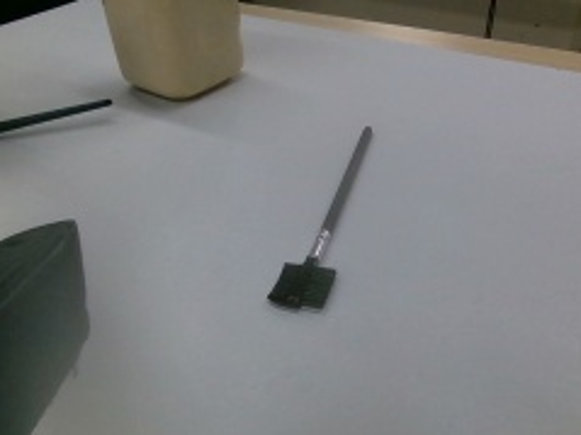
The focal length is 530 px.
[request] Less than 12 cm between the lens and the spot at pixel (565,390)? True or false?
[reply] false
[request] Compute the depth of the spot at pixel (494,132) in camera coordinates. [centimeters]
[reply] ~33.9 cm
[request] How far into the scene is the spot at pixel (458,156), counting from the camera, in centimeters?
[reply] ~31.7 cm
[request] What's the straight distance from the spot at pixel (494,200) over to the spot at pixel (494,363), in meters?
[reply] ~0.108 m
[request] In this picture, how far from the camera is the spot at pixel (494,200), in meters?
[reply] ~0.281 m
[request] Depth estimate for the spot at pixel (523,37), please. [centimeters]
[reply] ~139.7 cm
